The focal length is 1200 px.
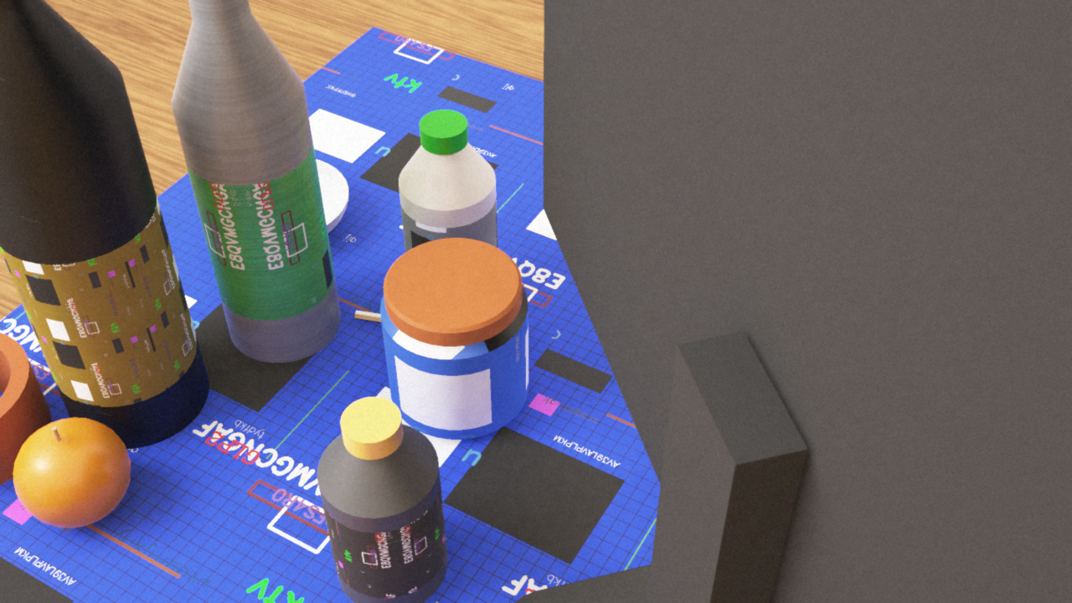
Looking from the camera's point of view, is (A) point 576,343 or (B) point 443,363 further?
(A) point 576,343

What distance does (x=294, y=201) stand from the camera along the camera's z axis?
2.342ft

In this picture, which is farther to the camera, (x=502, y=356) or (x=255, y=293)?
(x=255, y=293)

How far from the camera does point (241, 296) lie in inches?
29.72

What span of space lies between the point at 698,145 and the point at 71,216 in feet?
1.141

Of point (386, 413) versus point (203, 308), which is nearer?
point (386, 413)

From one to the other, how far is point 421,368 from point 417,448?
0.095 metres

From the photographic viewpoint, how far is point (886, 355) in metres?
0.324

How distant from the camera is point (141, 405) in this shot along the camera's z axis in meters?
0.720

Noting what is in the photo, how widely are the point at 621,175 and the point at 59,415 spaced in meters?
0.425

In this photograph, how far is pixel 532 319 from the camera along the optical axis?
32.43 inches

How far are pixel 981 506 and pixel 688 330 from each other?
0.210 meters

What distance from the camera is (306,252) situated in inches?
29.32

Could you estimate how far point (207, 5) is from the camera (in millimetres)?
634

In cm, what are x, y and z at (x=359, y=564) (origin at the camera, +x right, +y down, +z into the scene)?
(-9.3, 13.8, 63.0)

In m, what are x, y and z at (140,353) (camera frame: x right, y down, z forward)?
(-0.230, 0.030, 0.695)

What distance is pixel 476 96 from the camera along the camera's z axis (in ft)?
3.331
